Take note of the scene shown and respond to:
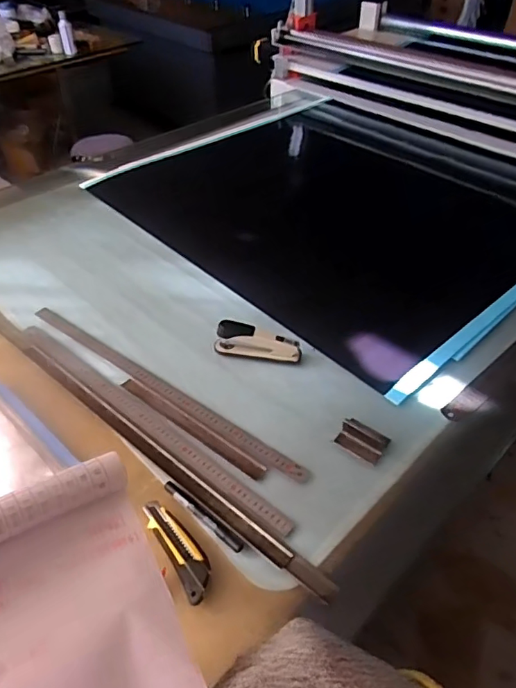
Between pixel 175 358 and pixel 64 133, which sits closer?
pixel 175 358

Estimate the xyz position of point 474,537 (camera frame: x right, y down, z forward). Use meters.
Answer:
(0.564, 0.506, 1.338)

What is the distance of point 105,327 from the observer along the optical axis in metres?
0.941

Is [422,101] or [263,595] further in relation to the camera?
[422,101]

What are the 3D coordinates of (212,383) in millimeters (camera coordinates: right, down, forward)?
(-75, 66, 849)

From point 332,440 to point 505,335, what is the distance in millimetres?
393

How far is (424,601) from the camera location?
128.2 centimetres

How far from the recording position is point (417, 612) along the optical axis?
127.4 centimetres

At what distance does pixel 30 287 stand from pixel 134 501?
0.539 metres

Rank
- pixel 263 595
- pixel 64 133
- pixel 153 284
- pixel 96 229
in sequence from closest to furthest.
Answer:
pixel 263 595
pixel 153 284
pixel 96 229
pixel 64 133

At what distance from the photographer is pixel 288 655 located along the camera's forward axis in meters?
0.227

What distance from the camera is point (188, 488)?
70.4cm

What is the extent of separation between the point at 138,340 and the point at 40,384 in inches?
7.00

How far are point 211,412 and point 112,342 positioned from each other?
0.247m

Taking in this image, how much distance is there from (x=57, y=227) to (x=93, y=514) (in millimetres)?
1087

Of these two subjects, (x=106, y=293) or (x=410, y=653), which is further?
(x=410, y=653)

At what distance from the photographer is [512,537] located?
138.7 centimetres

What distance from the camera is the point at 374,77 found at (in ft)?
5.991

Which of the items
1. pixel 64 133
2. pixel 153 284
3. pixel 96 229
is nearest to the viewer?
pixel 153 284

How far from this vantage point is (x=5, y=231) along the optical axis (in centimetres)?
120.1

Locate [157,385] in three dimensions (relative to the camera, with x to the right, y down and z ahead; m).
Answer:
(-0.166, 0.069, 0.845)

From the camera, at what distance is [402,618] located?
1.268 m

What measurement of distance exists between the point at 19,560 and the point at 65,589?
2.5 centimetres
